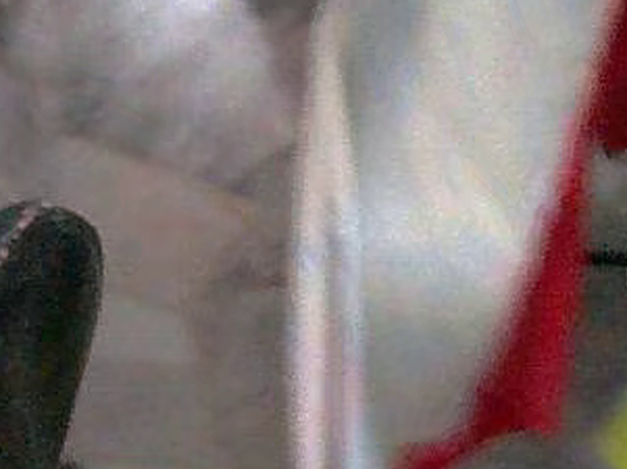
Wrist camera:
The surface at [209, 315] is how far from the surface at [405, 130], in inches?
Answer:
27.7 inches
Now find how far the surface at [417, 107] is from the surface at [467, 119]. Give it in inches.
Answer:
1.5 inches
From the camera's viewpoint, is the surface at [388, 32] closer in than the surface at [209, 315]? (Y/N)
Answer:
Y
